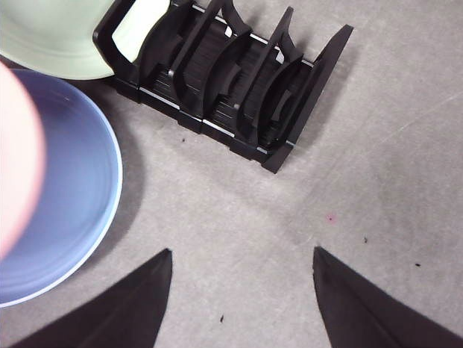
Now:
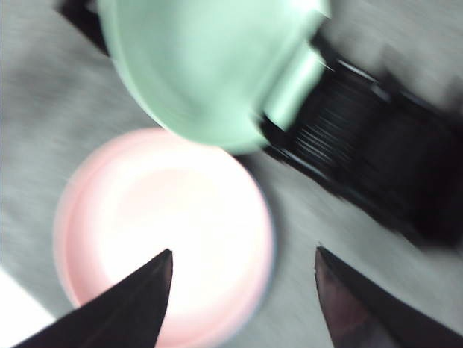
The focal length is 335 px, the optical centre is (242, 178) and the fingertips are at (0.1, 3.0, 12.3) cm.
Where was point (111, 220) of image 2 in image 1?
out of view
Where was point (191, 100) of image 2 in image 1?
[27, 26]
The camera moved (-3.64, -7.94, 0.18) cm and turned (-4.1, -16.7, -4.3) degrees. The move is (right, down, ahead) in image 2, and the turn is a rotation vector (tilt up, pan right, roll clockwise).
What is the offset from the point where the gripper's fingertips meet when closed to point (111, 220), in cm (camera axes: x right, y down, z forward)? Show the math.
Match in image 1: out of view, so can't triangulate
Depth ~ 34.7 cm
Right of the camera = (x - centre x) * depth / focal length = (111 - 242) * 34.7 / 335 = -13.6 cm
Down from the camera = (y - centre y) * depth / focal length = (220 - 178) * 34.7 / 335 = 4.4 cm
Offset = (right, down, depth) - fingertips = (-13.6, 4.4, 34.7) - (0.1, 3.0, 12.3) = (-13.7, 1.4, 22.4) cm
Between the fingers? no
